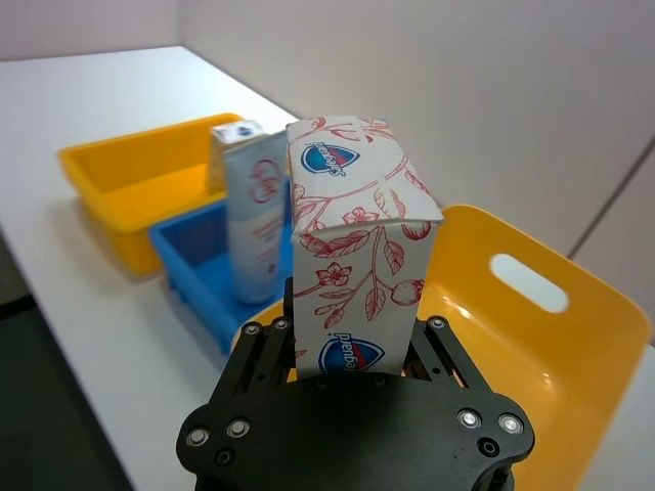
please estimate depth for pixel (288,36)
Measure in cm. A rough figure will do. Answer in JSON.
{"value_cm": 66}
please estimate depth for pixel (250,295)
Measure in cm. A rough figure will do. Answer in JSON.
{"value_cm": 40}
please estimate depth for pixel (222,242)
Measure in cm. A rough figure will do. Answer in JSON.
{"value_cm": 44}
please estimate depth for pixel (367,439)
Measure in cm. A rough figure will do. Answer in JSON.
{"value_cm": 10}
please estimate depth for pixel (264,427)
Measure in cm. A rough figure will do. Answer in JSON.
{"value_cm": 11}
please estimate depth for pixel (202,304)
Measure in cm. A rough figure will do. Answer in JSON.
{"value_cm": 33}
